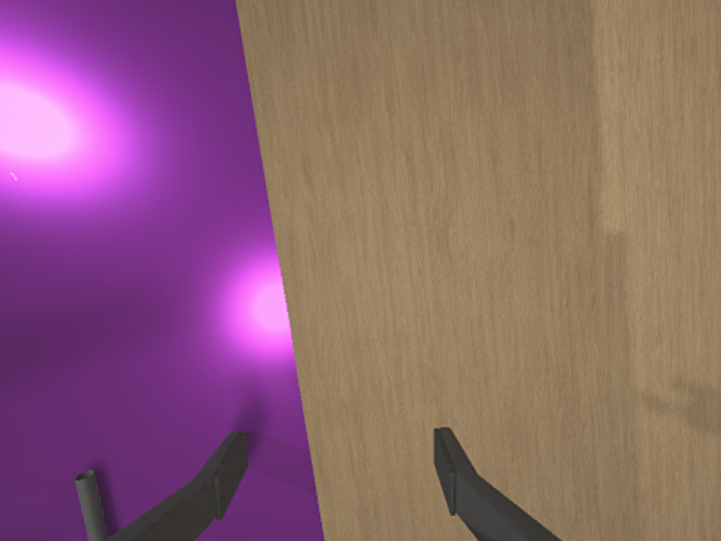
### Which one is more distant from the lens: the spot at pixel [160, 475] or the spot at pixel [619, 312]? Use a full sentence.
Between the spot at pixel [160, 475] and the spot at pixel [619, 312], the object deeper in the scene is the spot at pixel [619, 312].

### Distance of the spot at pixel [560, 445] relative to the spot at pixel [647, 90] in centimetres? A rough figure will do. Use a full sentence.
The estimated distance from the spot at pixel [560, 445] to the spot at pixel [647, 90] is 78 cm.

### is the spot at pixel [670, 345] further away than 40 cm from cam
Yes

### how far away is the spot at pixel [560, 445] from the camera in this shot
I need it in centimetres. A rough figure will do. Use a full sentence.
From the viewpoint of this photo, the spot at pixel [560, 445] is 84 cm away.

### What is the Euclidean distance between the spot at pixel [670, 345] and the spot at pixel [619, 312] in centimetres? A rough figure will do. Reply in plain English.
Straight-line distance, the spot at pixel [670, 345] to the spot at pixel [619, 312]: 14 cm.

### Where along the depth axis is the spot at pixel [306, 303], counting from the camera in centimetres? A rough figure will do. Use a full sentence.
Measured from the camera, the spot at pixel [306, 303] is 80 cm away.

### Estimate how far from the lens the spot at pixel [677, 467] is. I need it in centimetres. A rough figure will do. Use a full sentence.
The spot at pixel [677, 467] is at a depth of 85 cm.

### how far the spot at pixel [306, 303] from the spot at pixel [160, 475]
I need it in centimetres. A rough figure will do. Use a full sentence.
The vector from the spot at pixel [306, 303] to the spot at pixel [160, 475] has a length of 66 cm.

